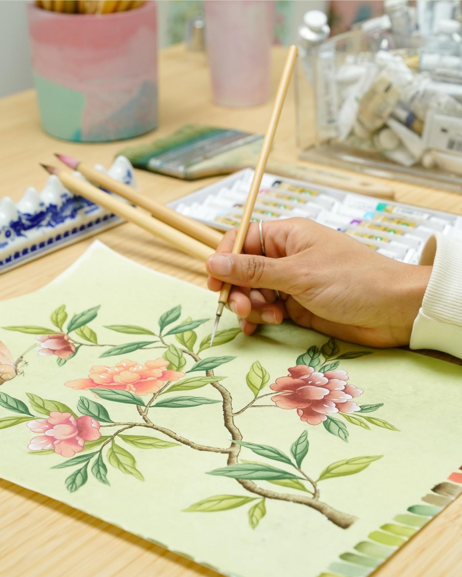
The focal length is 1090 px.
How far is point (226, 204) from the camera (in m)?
0.92
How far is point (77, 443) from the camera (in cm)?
64.7
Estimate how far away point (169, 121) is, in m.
1.16
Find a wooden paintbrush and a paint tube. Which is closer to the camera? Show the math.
Wooden paintbrush: at (256, 177), depth ≈ 77.8 cm
Paint tube: at (408, 138), depth ≈ 96.9 cm
Compare the depths: 77.8 < 96.9
Closer: wooden paintbrush
